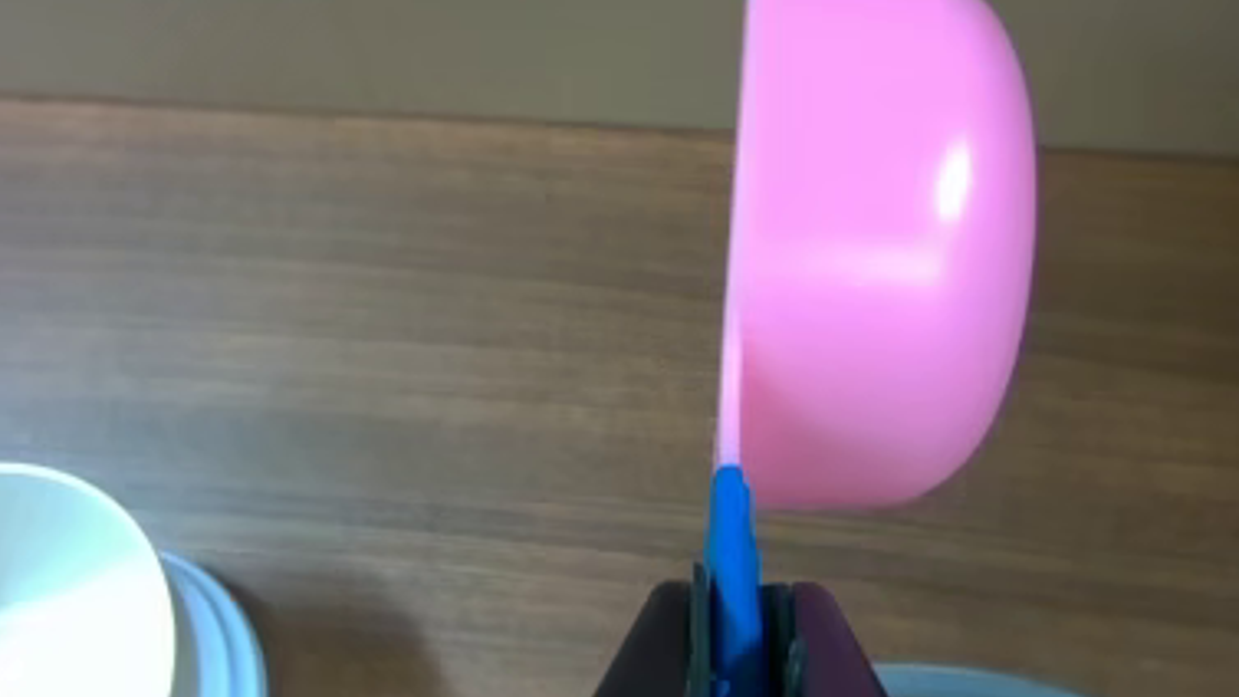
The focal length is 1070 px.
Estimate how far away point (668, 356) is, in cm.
51.8
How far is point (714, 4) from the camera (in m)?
0.510
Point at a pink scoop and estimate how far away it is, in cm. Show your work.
Position in the image: (882, 146)
Edge pixels: (735, 219), (1030, 239)
Apparent size = √((1030 - 735)² + (239 - 219)²) = 296 px
Physical size ≈ 3.2 cm
Distance = focal length × physical size / apparent size = 1070 × 3.2 / 296 = 11.6 cm
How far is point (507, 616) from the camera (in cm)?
45.3
